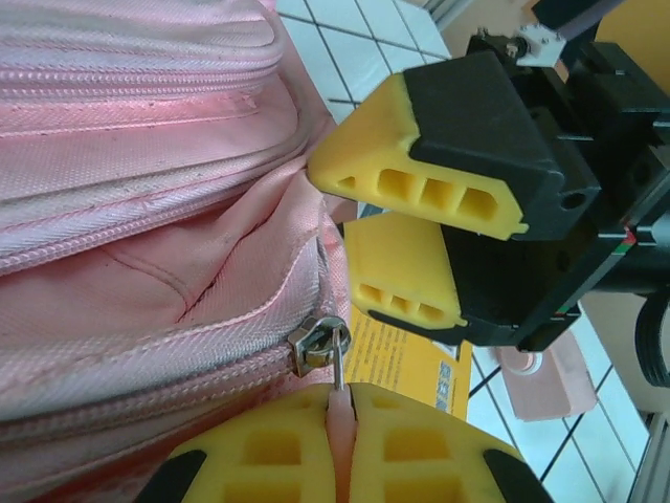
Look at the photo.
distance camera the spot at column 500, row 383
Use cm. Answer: 39.0 cm
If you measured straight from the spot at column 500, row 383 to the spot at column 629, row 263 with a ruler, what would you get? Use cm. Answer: 29.3 cm
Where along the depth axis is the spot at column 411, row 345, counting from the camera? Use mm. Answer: 316 mm
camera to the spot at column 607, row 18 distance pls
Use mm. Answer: 566 mm
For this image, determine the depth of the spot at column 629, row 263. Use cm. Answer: 13.0 cm
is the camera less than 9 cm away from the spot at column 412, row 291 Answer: no
